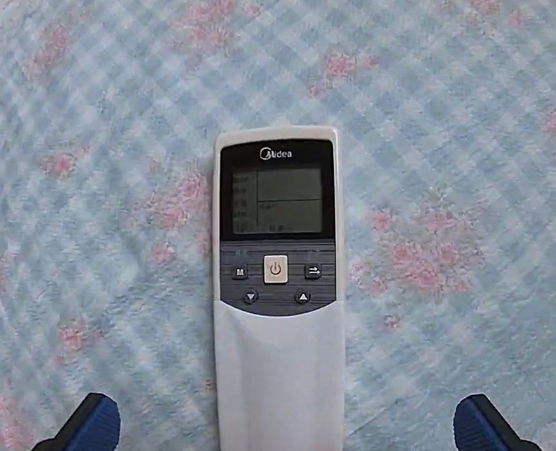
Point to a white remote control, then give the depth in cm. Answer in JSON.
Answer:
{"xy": [279, 310], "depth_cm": 16.1}

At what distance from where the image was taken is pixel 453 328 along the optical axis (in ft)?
0.53

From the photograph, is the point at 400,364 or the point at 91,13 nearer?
the point at 400,364

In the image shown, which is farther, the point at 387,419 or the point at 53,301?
the point at 53,301

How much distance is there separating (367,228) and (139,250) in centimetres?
11.1

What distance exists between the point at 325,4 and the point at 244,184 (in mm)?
114

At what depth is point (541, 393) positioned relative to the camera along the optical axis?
150mm

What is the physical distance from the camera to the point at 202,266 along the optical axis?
18.4 cm

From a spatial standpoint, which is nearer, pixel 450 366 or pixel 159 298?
pixel 450 366

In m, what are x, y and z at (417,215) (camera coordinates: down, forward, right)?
(-0.006, 0.171, 0.063)

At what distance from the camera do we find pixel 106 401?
0.10m

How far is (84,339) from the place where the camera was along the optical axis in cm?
19.1

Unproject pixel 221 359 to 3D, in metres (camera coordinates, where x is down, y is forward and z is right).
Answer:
(0.058, 0.164, -0.025)

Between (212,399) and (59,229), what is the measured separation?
0.13 metres

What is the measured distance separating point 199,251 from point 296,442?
0.10m

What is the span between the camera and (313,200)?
164mm

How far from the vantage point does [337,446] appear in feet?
0.49

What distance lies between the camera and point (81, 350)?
19.1cm
